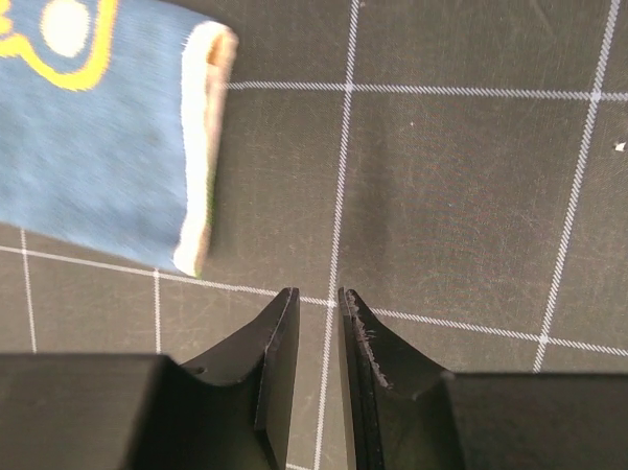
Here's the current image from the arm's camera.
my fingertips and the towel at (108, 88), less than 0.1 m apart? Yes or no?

no

